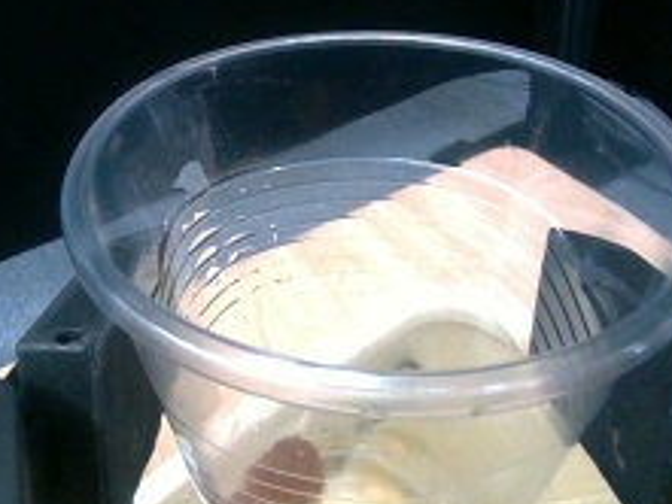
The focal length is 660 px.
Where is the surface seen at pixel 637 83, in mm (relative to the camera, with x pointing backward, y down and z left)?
(-1336, -332, -589)

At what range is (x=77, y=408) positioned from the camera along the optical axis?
2.85 inches

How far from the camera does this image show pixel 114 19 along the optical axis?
1042mm

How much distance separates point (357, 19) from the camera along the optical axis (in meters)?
1.25

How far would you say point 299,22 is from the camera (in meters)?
1.20

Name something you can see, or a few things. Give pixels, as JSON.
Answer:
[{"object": "clear plastic cup", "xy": [378, 262]}]

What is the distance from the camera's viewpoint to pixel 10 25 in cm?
97.3

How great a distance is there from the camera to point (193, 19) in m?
1.10

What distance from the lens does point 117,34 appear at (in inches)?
41.67

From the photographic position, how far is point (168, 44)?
3.639ft
